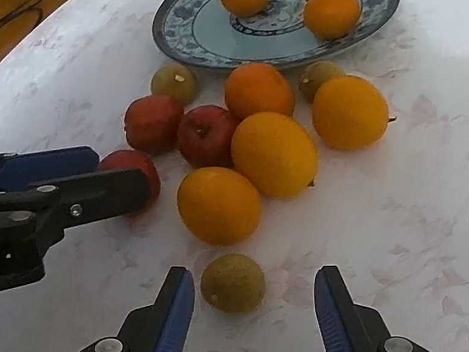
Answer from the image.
Input: What's the camera's distance to the small brownish-green round fruit? A rough figure will do.
Output: 0.13m.
